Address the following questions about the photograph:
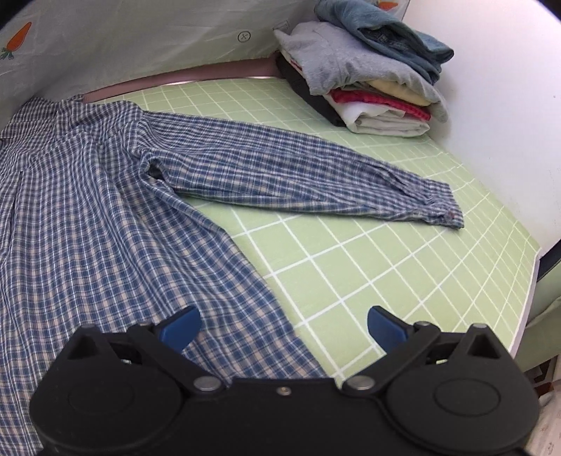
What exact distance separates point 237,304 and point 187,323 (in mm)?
79

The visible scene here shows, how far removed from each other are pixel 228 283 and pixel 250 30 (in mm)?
489

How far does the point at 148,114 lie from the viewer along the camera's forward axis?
0.319m

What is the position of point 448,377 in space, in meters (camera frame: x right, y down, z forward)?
(0.040, 0.034, 0.050)

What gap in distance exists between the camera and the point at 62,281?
0.156 meters

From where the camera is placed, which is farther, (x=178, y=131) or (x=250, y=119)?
(x=250, y=119)

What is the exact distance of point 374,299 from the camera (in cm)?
22.0

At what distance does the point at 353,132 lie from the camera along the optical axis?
42.1 cm

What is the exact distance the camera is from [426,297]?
23.4 centimetres

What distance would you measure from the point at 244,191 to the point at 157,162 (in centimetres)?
9.3

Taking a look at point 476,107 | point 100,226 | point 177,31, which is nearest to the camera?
point 100,226

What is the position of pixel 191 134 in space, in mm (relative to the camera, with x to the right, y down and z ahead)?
(-127, -142, 313)

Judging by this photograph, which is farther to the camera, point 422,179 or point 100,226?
point 422,179

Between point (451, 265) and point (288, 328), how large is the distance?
0.720 ft

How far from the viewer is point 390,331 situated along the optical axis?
0.328ft

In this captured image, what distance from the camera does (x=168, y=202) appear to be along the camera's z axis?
209 millimetres

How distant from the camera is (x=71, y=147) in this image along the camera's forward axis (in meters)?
0.239

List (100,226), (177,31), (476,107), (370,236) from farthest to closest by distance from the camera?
(476,107)
(177,31)
(370,236)
(100,226)

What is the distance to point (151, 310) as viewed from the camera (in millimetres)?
165

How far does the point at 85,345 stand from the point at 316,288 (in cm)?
17.6

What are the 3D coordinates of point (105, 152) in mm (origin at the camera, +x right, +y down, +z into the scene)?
(-216, -105, 246)

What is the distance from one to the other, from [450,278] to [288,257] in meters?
0.190
